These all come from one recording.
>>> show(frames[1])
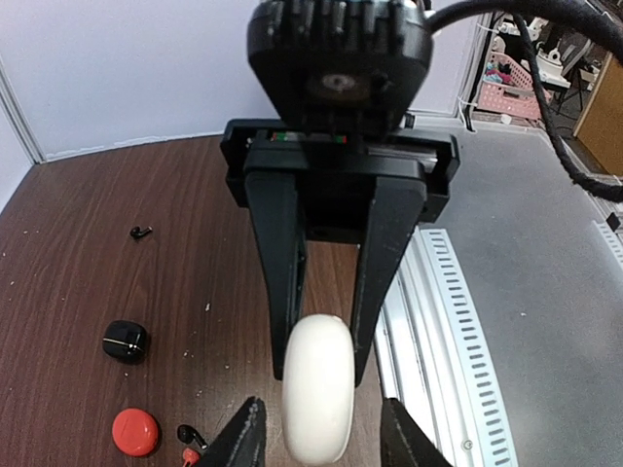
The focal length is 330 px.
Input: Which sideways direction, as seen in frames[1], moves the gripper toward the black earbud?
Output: left
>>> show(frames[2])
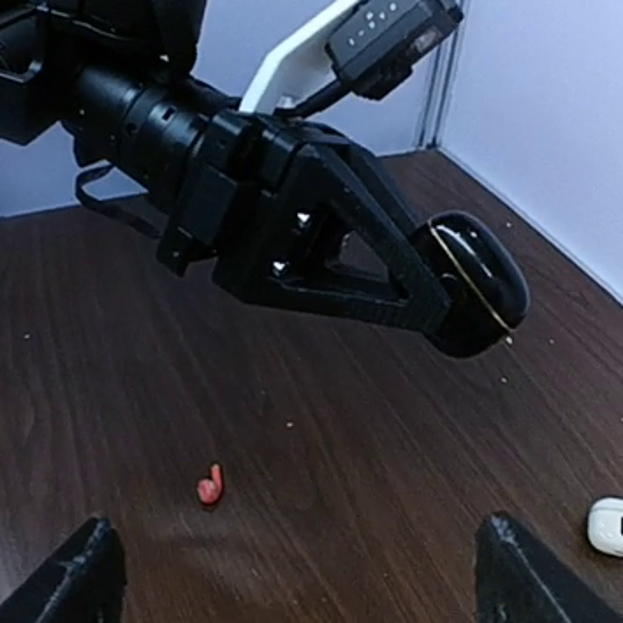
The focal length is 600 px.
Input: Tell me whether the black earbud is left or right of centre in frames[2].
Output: right
